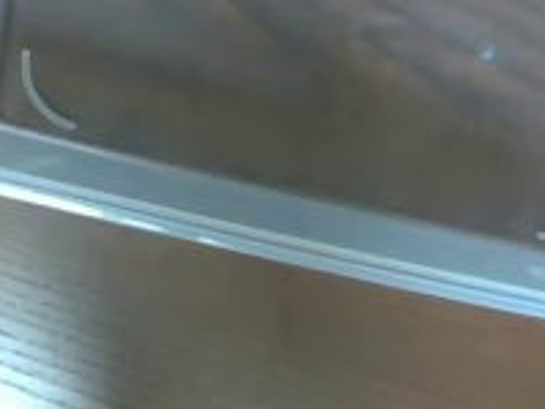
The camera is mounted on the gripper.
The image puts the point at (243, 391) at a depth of 16.1in.
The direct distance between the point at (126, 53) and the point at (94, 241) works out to 3.3in.
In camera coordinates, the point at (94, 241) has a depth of 15.1in.
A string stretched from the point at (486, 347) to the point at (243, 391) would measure 4.6in.
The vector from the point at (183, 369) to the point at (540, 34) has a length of 8.7in.
